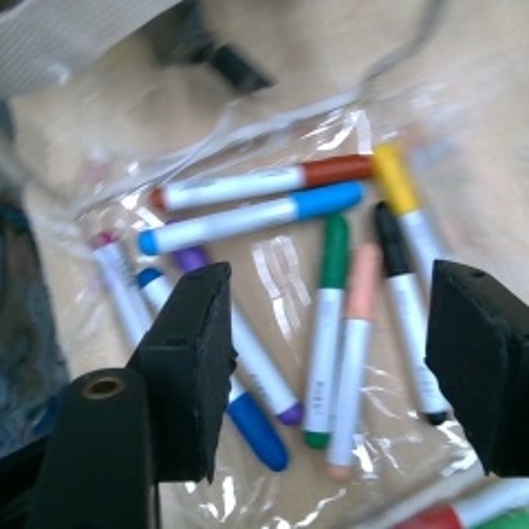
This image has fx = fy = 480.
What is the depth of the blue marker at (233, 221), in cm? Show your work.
Real size ≈ 13.3 cm
Opposite edges: (140, 244), (361, 191)
Size in pixels = √((361 - 140)² + (244 - 191)²) = 227 px
Depth = focal length · real size / size in pixels = 480 · 13.3 / 227 = 28.1 cm
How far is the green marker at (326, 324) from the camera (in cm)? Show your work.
Real size ≈ 13.4 cm
Opposite edges: (314, 446), (339, 213)
Size in pixels = √((339 - 314)² + (446 - 213)²) = 234 px
Depth = focal length · real size / size in pixels = 480 · 13.4 / 234 = 27.5 cm
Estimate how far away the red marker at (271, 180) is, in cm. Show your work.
Real size ≈ 13.1 cm
Opposite edges: (153, 200), (368, 164)
Size in pixels = √((368 - 153)² + (200 - 164)²) = 218 px
Depth = focal length · real size / size in pixels = 480 · 13.1 / 218 = 28.8 cm
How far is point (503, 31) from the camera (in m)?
0.334
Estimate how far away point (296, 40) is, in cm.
32.2
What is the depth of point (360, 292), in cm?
27.7
